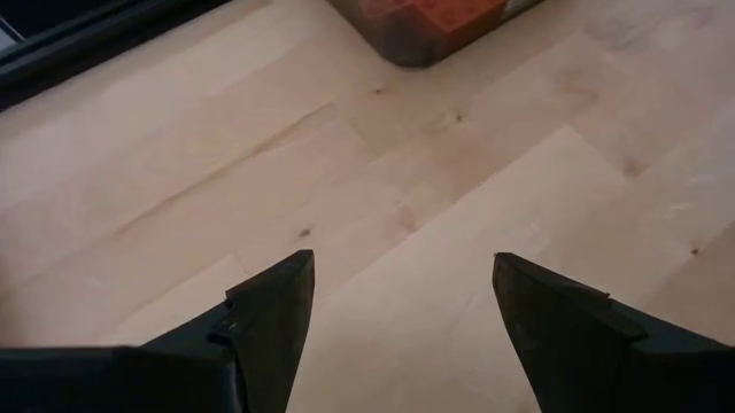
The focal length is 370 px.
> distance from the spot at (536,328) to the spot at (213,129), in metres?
0.208 metres
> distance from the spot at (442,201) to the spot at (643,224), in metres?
0.108 metres
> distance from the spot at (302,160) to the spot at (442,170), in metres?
0.081 metres
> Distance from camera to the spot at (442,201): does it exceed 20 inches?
no
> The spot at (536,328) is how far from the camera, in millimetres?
83 millimetres
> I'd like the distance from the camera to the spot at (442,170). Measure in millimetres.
212 millimetres
